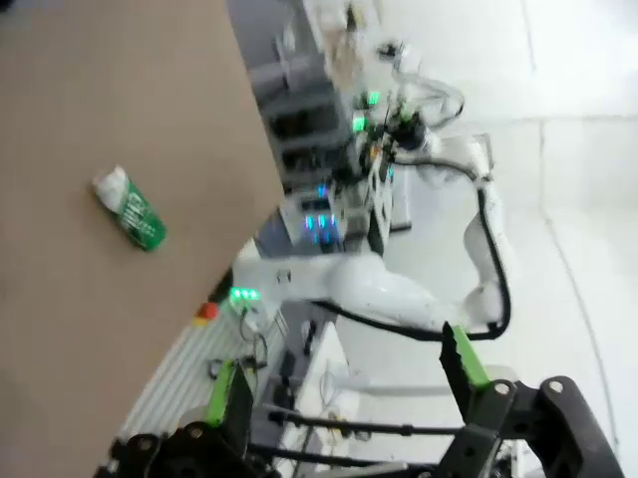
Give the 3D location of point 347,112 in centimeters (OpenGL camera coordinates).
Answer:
(18.0, 87.9, -228.0)

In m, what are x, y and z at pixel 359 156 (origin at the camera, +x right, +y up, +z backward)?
(0.267, 0.601, -2.410)

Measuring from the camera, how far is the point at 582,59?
9.040ft

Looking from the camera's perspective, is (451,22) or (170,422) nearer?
(170,422)

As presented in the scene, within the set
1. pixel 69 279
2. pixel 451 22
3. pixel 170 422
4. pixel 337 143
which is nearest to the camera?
pixel 69 279

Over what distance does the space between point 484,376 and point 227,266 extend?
685 millimetres

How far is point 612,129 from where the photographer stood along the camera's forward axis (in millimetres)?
3070

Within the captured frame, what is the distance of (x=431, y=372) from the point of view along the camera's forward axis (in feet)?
9.111

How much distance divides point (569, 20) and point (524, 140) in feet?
5.152

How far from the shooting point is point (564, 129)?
336.0cm

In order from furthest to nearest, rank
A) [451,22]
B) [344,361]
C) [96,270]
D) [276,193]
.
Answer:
[451,22] > [344,361] > [276,193] > [96,270]

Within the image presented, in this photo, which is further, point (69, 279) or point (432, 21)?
point (432, 21)

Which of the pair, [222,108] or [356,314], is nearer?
[222,108]

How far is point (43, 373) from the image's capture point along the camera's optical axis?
0.329 meters

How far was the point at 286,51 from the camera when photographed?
10.486 ft

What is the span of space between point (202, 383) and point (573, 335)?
3298 millimetres

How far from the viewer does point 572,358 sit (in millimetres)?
2554

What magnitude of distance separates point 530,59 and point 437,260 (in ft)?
8.598

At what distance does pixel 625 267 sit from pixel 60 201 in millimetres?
4483

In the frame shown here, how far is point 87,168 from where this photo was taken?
0.421 metres

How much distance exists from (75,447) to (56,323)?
173 mm

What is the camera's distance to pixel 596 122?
312.1 cm

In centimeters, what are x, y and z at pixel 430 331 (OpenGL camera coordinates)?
(25.7, -20.2, -80.4)
